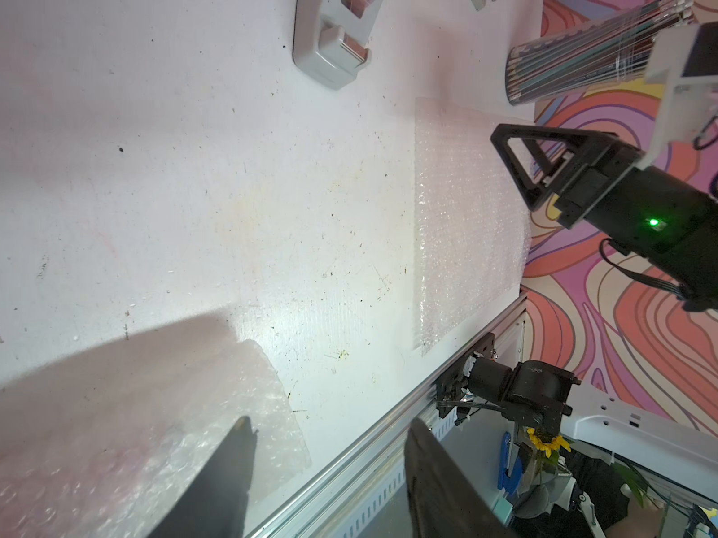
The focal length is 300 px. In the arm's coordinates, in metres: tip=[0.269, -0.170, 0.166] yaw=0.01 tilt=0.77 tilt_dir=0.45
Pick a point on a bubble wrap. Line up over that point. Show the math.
Bubble wrap: pixel (469, 206)
Spot straight below the gripper: (181, 314)
Gap right in the picture ≈ 0.418 m
Gap up in the picture ≈ 0.070 m
Picture right, in the arm's axes = (cos(yaw), sin(yaw)) = (cos(0.01), sin(0.01)) = (1.000, 0.010)
Picture up, in the arm's axes = (-sin(yaw), cos(yaw)) = (-0.010, 1.000)
Move = gap right · picture right + gap up · picture up = 0.418 · (1.000, 0.010) + 0.070 · (-0.010, 1.000) = (0.417, 0.074) m
Goal = tip + move = (0.269, -0.170) + (0.417, 0.074) = (0.686, -0.096) m
Length of the move = √(0.417² + 0.074²) = 0.424 m
Lined up to begin with (within 0.02 m)? 0.424 ≥ 0.02, so no
